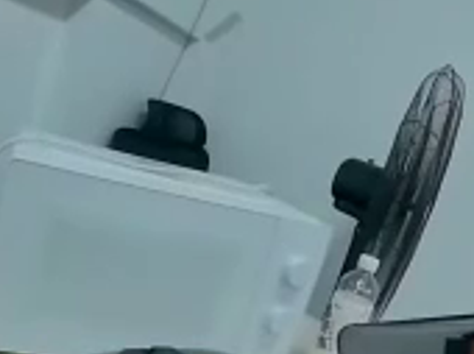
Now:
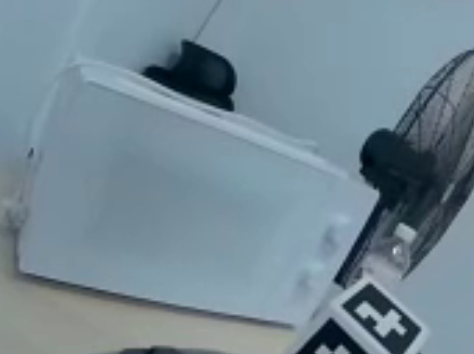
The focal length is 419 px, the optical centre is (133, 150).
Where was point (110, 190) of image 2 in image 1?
[50, 260]
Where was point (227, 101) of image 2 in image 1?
[199, 152]
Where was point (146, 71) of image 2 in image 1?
[110, 134]
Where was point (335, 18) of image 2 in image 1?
[295, 57]
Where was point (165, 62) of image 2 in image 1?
[134, 123]
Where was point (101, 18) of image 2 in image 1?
[64, 88]
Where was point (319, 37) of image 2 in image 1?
[281, 78]
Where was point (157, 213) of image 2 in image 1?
[100, 277]
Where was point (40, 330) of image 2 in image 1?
out of view
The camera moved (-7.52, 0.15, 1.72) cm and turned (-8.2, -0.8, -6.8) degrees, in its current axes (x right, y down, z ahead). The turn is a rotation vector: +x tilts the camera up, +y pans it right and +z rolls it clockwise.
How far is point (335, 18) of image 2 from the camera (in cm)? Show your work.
Match in image 1: (295, 57)
Lens distortion: too large to triangulate
Depth by eye ~ 160.7 cm
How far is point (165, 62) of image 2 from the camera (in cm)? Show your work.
Match in image 1: (134, 123)
Lens distortion: small
Without the rotation = (134, 123) rotated by (8.2, 0.8, 6.8) degrees = (147, 63)
Shift in x = 147 - 165 = -18 px
Pixels from centre = 147 - 133 = 14 px
Depth = (focal length * move right - pixels from centre * move ahead) / shift = (419 * (-7.52) - 14 * 1.72) / (-18) = (-3150.88 - 24.08) / (-18) = -3174.96 / (-18) = 176.4 cm
